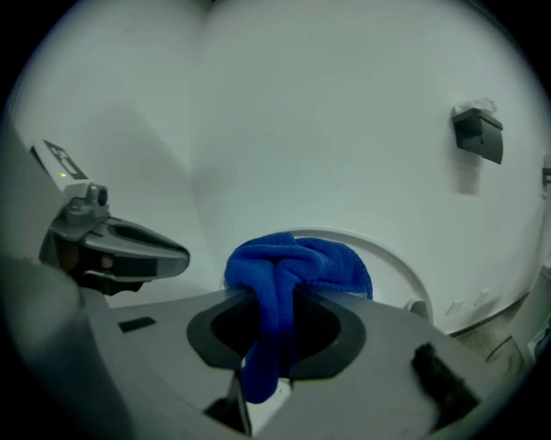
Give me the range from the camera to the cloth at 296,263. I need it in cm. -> 9.2 cm.
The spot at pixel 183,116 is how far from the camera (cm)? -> 43.2 cm.
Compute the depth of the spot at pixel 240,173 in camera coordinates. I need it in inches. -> 17.4 in.
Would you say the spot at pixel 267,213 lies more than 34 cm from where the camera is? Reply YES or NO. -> YES.
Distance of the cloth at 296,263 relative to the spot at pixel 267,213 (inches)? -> 14.2 in.
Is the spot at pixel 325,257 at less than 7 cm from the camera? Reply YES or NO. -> NO.
